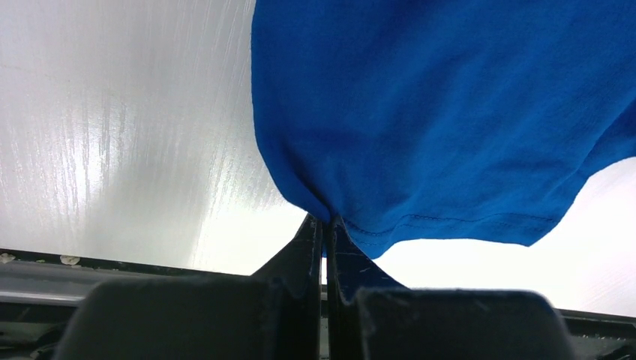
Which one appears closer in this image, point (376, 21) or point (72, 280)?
point (376, 21)

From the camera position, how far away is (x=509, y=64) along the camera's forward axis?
11.8 cm

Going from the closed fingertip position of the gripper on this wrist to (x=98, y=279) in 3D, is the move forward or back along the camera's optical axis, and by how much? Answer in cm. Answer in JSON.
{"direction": "forward", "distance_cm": 4.0}

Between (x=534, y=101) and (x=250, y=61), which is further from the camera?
(x=534, y=101)

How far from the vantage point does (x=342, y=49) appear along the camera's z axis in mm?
109

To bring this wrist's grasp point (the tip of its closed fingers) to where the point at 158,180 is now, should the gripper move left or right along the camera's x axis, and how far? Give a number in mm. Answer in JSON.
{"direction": "left", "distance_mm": 69}

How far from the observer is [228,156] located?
5.19 inches

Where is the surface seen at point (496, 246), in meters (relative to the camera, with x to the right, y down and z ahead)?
(0.108, 0.041, 0.201)

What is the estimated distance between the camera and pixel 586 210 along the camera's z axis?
0.187 metres

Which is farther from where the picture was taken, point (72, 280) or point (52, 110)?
point (72, 280)

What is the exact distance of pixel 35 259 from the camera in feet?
0.565

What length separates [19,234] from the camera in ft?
0.481

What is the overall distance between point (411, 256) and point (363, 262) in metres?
0.119

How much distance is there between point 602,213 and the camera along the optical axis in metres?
0.190

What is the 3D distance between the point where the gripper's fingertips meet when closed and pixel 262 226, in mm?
34

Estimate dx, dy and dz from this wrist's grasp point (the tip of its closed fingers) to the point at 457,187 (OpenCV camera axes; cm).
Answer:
(6.5, -1.5, 0.8)

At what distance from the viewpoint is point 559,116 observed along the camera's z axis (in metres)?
0.136

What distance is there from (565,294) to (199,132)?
0.989 ft

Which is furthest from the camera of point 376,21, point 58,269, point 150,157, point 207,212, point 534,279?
point 534,279

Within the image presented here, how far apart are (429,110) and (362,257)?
6.6cm

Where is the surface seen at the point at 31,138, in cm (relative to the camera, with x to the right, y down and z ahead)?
(-10.6, -1.5, 11.6)

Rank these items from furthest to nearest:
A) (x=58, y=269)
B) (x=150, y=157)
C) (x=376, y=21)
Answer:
(x=58, y=269) > (x=150, y=157) > (x=376, y=21)

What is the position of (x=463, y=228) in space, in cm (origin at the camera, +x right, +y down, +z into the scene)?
(7.8, 2.7, 17.9)

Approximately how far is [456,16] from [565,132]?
0.262 feet

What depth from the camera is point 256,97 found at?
0.378 ft

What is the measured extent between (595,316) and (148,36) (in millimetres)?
412

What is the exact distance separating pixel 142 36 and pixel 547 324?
0.118 m
